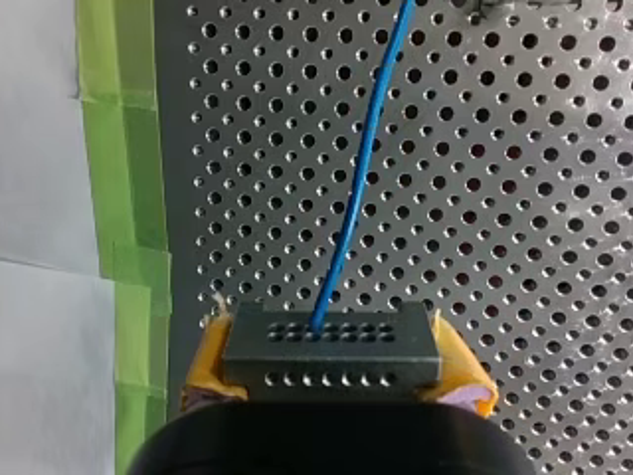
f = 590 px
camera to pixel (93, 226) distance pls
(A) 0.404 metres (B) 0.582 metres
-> A
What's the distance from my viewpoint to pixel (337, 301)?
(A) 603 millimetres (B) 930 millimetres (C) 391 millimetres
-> C
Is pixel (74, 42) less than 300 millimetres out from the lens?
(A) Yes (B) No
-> B
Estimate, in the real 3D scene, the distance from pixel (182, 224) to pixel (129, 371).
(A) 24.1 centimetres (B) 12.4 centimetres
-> B
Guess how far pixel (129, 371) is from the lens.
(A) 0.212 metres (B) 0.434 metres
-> B
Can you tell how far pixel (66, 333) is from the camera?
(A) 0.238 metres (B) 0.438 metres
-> B
